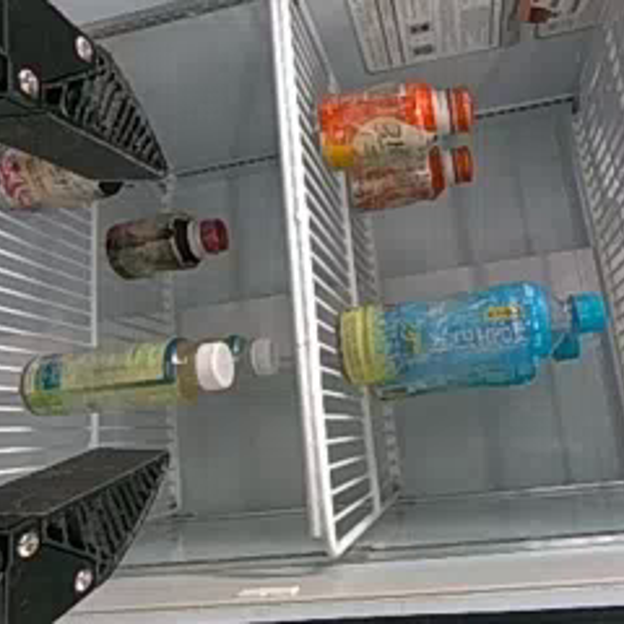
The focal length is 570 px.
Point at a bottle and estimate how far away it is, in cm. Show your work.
Location: (469, 341)
Opposite edges: (345, 358), (605, 321)
Size in the image = √((605 − 345)² + (358 − 321)²) = 263 px
Physical size ≈ 20.2 cm
Depth = focal length × physical size ÷ size in the image = 570 × 20.2 ÷ 263 = 43.8 cm
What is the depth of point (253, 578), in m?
0.34
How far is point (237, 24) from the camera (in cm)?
52.5
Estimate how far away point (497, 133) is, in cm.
73.8
